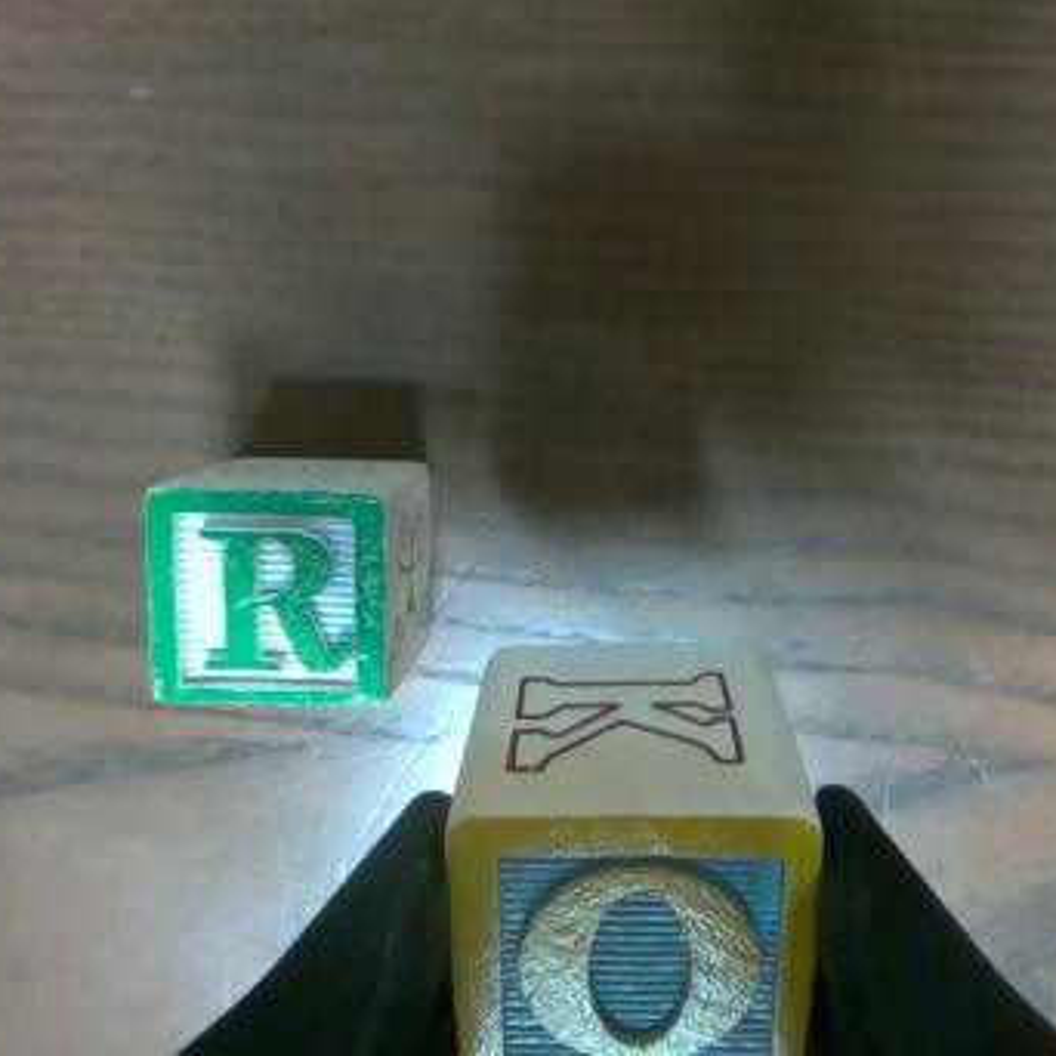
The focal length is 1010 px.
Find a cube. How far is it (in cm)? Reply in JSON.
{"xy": [637, 850], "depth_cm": 7.5}
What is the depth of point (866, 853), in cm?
7.7
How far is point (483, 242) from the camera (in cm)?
14.6
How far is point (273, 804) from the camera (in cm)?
16.0
